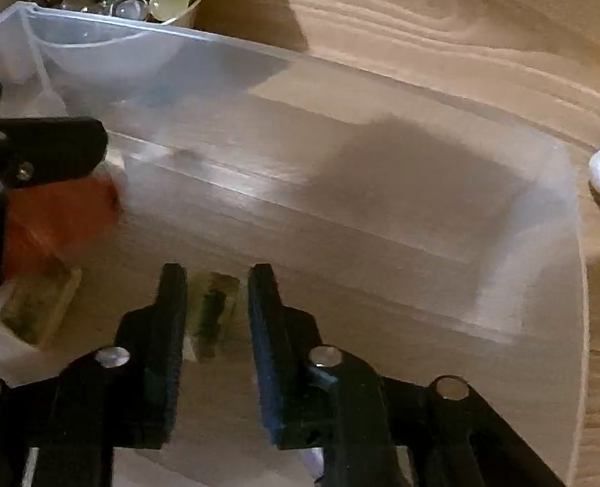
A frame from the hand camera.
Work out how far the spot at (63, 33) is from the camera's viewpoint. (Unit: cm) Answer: 15.1 cm
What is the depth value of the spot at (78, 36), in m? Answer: 0.151 m
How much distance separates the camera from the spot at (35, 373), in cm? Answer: 13.8 cm
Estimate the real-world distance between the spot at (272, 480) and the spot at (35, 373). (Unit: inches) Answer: 4.0 in
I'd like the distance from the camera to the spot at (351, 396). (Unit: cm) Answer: 7.0 cm
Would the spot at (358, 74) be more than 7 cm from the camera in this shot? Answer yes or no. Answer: Yes
